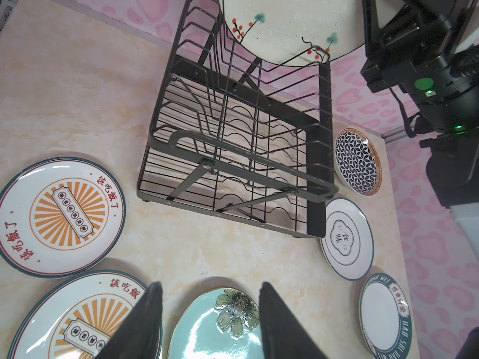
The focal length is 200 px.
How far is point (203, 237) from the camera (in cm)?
41.3
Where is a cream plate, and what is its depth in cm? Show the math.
Pixel: (58, 218)
Opposite edges: (58, 158), (58, 276)
Span in pixels = 276 - 158 = 118 px
Real span ~ 17.7 cm
Depth = focal length * real span / span in pixels = 200 * 17.7 / 118 = 30.0 cm
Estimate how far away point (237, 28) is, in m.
0.274
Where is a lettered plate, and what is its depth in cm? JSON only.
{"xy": [74, 320], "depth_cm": 30.9}
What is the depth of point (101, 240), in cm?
34.0
